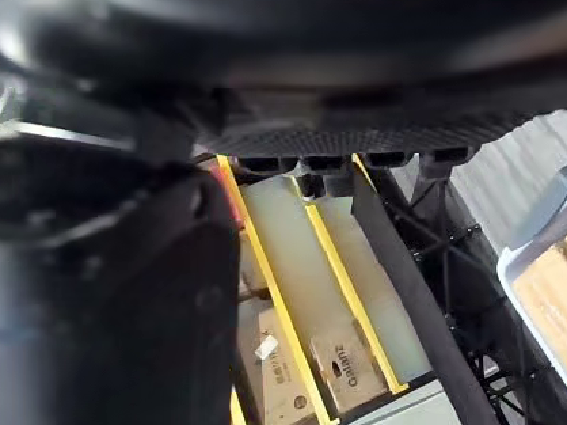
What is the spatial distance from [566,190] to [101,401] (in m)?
0.485

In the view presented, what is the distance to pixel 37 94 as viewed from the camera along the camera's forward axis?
54 millimetres

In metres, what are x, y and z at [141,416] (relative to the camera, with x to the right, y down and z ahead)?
(-0.017, 0.025, 0.050)

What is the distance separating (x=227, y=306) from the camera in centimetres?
6.4

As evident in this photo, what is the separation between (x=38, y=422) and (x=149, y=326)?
1.4 cm

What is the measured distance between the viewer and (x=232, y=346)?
0.065m

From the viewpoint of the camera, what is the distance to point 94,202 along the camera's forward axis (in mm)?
47

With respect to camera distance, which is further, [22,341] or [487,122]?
[487,122]

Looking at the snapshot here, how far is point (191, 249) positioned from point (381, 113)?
35 mm

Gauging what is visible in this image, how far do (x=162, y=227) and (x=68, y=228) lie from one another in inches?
0.46

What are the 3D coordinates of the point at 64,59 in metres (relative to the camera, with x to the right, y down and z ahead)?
(-0.025, -0.018, 0.052)

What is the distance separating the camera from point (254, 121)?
2.51 inches

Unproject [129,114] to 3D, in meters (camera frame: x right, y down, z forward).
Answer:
(-0.019, -0.012, 0.056)

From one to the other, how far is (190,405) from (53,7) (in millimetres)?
52

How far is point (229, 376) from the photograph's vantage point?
6.5cm

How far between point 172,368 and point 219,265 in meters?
0.016

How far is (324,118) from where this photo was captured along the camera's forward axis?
0.064 metres

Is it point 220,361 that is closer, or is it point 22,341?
point 22,341

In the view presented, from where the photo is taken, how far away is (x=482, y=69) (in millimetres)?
54

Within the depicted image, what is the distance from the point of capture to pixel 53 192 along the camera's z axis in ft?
0.155
